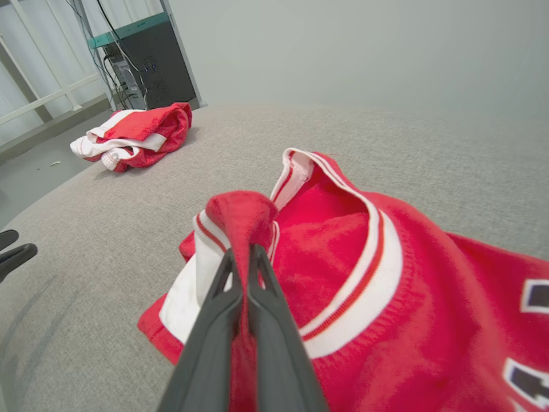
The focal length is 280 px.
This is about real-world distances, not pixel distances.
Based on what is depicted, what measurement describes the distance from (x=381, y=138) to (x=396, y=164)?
0.169 ft

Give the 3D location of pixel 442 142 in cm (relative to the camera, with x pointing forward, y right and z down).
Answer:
(26.4, 14.4, -5.4)

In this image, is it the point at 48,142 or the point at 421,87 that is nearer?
the point at 421,87

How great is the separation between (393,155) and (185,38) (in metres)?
0.861

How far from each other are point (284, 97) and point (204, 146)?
1.598 feet

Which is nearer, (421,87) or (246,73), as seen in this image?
(421,87)

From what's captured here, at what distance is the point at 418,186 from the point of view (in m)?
0.217

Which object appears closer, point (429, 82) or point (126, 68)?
point (429, 82)

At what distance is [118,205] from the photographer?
293 millimetres

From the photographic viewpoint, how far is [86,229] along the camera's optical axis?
273 mm

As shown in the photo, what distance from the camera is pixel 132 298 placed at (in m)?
0.186

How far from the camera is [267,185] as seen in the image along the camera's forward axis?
256mm

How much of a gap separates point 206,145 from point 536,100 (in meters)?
0.536

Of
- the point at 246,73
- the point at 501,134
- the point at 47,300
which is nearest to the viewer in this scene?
the point at 47,300

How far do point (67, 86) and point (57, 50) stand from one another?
245 millimetres

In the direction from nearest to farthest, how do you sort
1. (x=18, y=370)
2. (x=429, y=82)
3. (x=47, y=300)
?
1. (x=18, y=370)
2. (x=47, y=300)
3. (x=429, y=82)

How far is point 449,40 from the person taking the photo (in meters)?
0.523

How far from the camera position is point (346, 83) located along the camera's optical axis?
668 mm

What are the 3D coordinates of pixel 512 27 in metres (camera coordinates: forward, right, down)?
(0.467, 0.358, -0.270)

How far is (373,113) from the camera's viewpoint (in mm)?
354

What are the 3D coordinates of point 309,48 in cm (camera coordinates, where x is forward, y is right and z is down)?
(67.3, 7.6, -35.3)

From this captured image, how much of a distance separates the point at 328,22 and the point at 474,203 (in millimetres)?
565

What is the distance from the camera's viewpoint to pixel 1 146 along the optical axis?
180.7 cm
